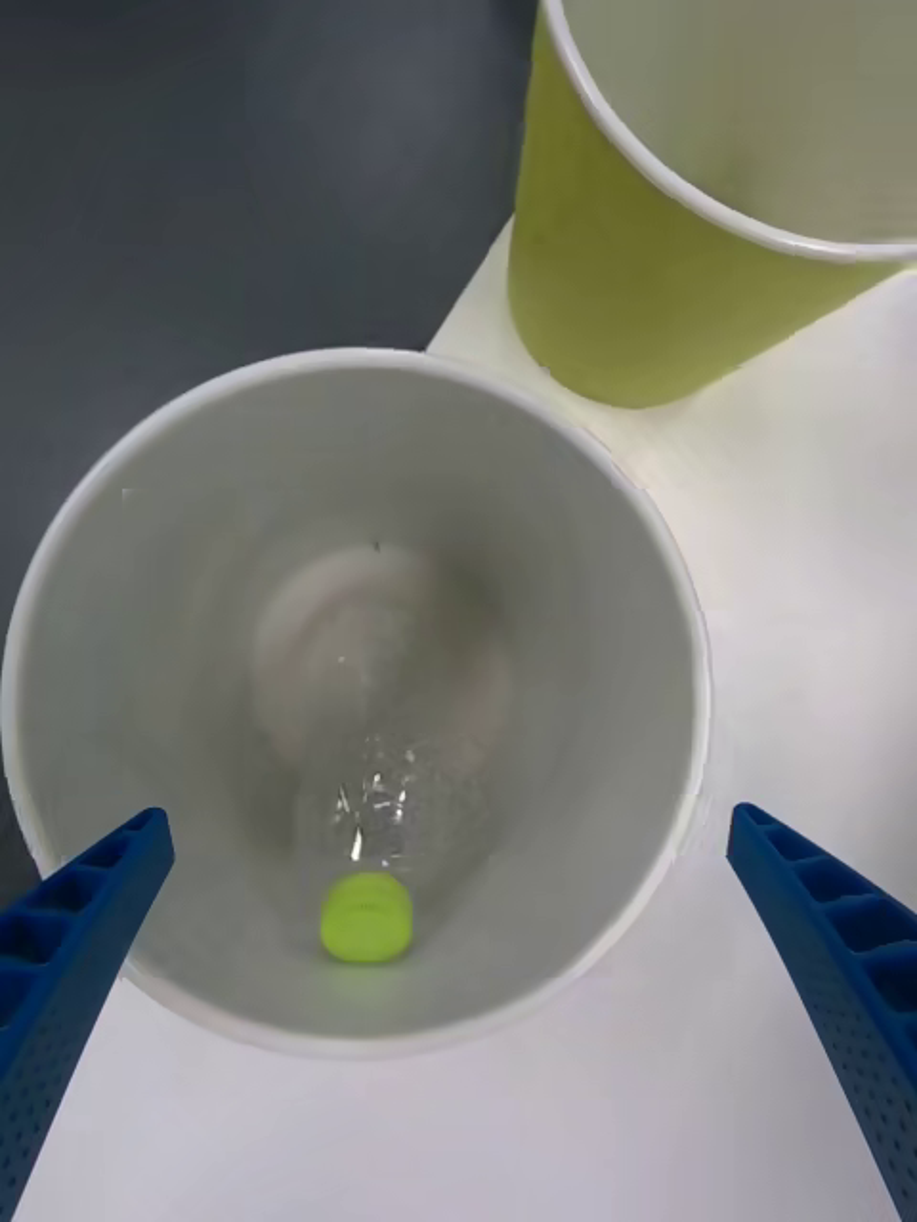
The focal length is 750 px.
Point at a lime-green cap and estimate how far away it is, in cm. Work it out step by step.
Pixel: (354, 919)
Edge pixels: (321, 918), (411, 918)
Apparent span = 411 - 321 = 90 px
True span ≈ 3.1 cm
Depth = focal length · true span / apparent span = 750 · 3.1 / 90 = 25.8 cm
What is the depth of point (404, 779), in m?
0.443
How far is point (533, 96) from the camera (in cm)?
28.3
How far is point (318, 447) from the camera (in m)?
0.283
